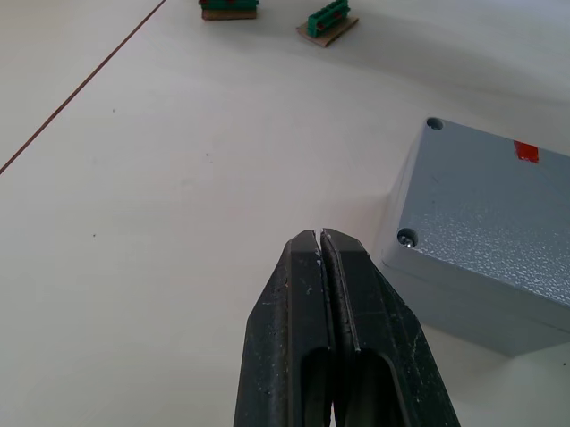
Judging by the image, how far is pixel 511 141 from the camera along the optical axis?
0.146 meters

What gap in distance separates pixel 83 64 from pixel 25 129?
0.214 feet

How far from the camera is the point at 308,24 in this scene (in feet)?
0.860

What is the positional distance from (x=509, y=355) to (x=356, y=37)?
9.43 inches

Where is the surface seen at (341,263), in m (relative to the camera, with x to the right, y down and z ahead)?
(0.012, 0.010, 0.073)

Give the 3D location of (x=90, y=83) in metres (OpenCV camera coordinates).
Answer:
(-0.130, -0.087, 0.233)

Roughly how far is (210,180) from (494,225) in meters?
0.136

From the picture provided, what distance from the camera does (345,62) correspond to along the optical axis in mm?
257

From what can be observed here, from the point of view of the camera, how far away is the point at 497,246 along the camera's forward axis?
11.8 centimetres

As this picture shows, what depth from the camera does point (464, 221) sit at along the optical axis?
12.3 cm

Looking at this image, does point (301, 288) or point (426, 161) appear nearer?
point (301, 288)

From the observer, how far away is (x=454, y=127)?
0.149 meters

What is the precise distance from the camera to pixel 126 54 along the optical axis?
0.251 m

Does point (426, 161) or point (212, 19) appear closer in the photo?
point (426, 161)

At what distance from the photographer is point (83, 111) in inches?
8.60

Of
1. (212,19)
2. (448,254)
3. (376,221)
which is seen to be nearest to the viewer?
(448,254)

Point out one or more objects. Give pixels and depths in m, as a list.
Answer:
- lid [499,214]: 0.125 m

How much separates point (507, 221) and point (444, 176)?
2.7 cm
